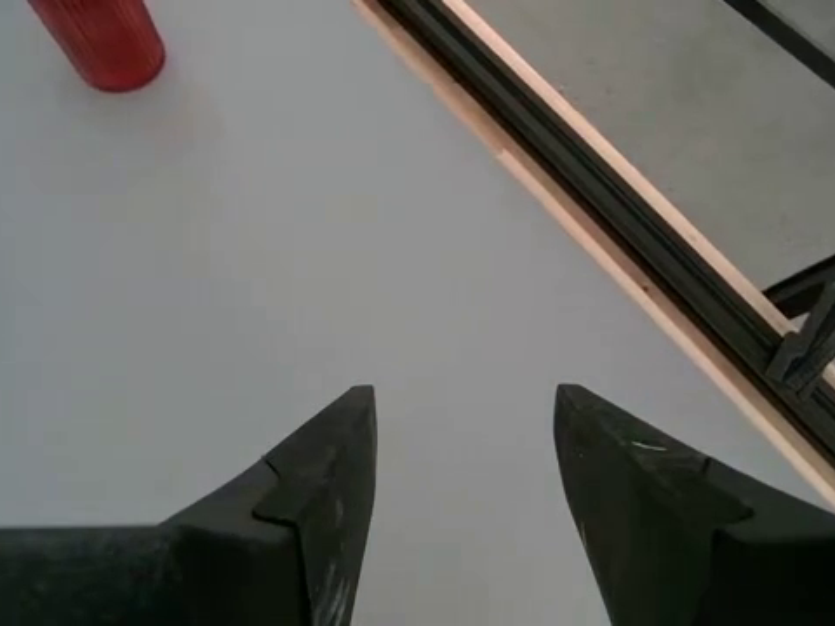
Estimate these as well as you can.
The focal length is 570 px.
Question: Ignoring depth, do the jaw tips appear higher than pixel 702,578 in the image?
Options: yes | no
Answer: yes

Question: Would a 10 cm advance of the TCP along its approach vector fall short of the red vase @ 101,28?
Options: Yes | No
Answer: Yes

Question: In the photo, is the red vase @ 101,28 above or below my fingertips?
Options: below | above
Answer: above

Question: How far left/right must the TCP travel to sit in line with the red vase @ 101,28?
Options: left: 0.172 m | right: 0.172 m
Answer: left: 0.172 m

